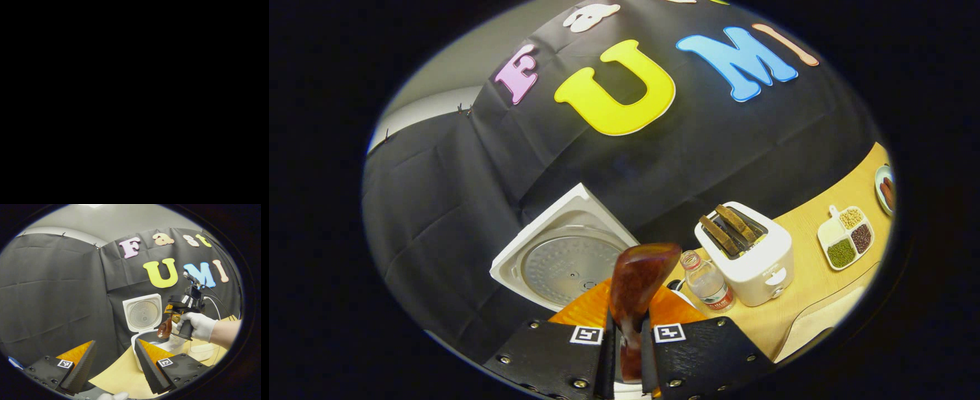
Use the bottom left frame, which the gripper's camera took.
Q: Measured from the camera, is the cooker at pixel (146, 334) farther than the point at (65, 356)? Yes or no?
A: yes
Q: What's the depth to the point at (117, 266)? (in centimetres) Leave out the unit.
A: 100.5
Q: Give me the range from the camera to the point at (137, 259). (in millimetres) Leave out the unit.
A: 905
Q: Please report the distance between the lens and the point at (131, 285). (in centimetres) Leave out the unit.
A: 95.2
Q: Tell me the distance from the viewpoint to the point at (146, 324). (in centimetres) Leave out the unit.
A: 60.9
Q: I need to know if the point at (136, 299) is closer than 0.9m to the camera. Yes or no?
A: yes
